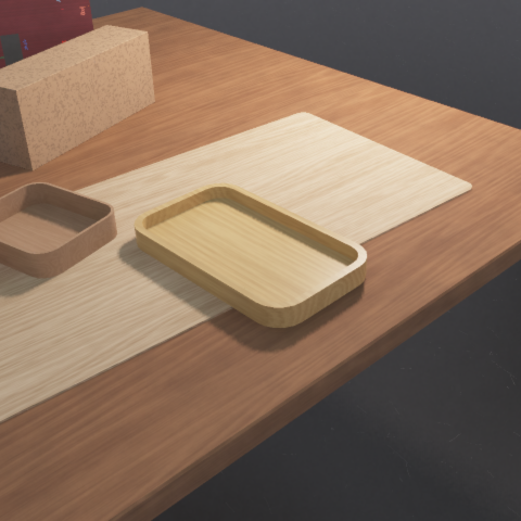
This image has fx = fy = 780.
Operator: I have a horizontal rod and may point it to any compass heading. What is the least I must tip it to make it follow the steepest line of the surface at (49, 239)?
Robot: Approx. 0°.
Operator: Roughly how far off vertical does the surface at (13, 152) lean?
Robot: Approx. 0°.
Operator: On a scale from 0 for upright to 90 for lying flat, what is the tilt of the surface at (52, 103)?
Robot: Approx. 0°.
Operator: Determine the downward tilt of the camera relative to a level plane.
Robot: Approx. 33°.
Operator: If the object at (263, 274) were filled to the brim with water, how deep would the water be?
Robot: Approx. 1.5cm.
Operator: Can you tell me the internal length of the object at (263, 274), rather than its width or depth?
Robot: Approx. 21.7cm.
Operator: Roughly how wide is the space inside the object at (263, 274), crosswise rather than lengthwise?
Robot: Approx. 12.2cm.
